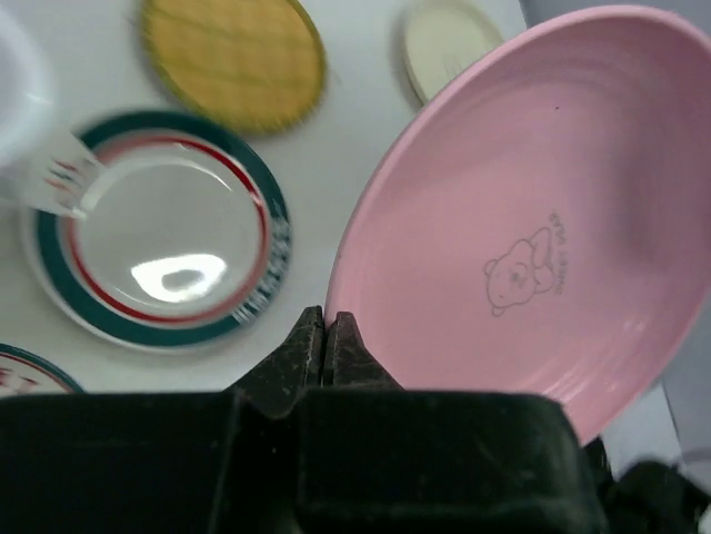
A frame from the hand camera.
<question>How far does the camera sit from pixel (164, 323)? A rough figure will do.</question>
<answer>About 14 inches.</answer>
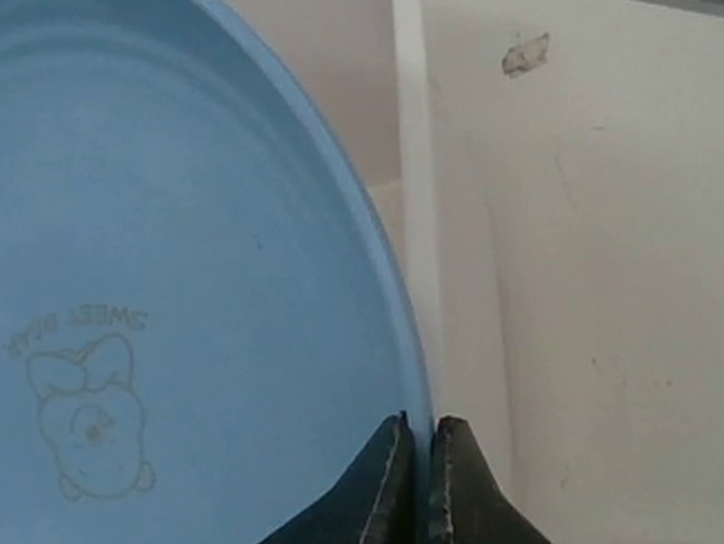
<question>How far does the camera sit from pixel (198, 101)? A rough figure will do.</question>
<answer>About 7 inches.</answer>
